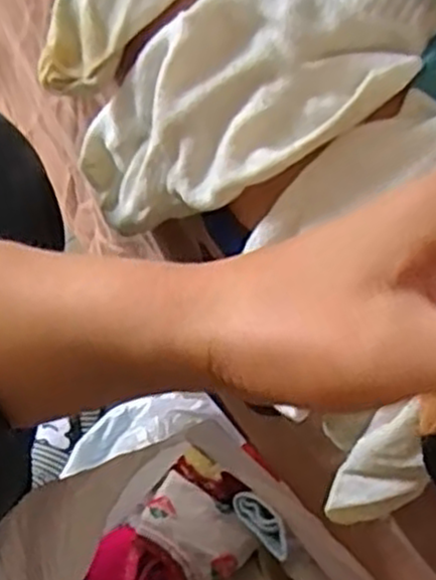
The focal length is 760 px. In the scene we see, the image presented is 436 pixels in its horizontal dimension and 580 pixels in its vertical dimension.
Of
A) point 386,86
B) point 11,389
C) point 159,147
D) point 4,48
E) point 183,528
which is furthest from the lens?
point 183,528

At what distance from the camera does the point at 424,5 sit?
0.968ft

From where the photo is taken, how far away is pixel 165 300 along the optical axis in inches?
8.76

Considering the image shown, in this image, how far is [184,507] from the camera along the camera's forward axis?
1.999 ft

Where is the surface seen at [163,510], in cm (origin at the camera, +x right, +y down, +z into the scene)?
(-4.4, 17.7, 60.8)

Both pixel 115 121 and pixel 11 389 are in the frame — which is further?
pixel 115 121

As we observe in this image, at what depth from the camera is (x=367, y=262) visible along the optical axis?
0.629 ft

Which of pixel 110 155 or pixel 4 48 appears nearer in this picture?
pixel 110 155

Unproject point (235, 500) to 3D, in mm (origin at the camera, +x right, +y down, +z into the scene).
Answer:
(13, 166, 602)

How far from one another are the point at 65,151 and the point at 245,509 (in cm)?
30.8

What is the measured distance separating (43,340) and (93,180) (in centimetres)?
17.7

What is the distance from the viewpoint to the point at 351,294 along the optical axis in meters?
0.189

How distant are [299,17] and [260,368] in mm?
164

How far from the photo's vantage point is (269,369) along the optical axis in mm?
199

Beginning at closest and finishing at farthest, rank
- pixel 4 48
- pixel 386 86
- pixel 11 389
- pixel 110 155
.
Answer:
pixel 11 389 → pixel 386 86 → pixel 110 155 → pixel 4 48

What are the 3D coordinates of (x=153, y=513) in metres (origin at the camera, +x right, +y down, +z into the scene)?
(-0.052, 0.179, 0.607)

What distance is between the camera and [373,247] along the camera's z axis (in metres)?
0.193

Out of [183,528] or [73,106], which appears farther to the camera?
[183,528]

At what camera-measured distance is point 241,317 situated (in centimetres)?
20.5

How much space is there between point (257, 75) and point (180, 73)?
0.034 meters

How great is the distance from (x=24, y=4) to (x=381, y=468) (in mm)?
289

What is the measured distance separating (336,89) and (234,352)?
5.67 inches

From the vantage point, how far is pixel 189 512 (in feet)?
1.991
